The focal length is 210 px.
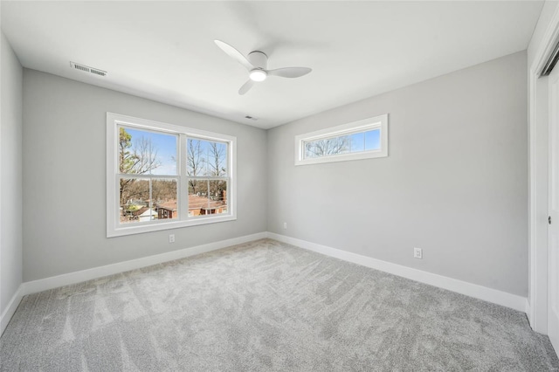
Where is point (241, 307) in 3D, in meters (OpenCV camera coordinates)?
(-0.38, 1.23, 2.12)

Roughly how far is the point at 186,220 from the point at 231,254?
979 millimetres

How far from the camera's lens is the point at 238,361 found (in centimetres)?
147

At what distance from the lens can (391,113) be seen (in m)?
2.94

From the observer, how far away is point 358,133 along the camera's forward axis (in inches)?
134

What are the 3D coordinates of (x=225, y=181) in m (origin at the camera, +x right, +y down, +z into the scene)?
(-1.11, -0.10, 4.34)

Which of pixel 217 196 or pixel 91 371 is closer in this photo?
pixel 91 371

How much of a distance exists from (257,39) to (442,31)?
1617 mm

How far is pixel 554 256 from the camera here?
63.3 inches

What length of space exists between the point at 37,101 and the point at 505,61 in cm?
512

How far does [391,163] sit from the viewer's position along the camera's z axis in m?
2.94

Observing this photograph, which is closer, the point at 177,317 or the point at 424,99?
the point at 177,317

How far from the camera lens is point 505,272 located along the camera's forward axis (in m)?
2.13

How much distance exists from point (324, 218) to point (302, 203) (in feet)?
1.87

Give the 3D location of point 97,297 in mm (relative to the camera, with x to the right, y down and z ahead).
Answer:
(-1991, 1218, 2295)

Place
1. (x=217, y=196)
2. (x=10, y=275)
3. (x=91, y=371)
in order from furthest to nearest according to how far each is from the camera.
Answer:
1. (x=217, y=196)
2. (x=10, y=275)
3. (x=91, y=371)

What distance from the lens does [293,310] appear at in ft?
6.79

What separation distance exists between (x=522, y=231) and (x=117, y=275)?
4.70m

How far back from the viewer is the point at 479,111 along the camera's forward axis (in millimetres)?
2279

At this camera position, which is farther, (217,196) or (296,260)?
(217,196)

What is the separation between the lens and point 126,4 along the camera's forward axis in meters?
1.58

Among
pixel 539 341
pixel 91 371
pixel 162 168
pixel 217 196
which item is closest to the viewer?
pixel 91 371

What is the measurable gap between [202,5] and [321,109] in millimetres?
2496
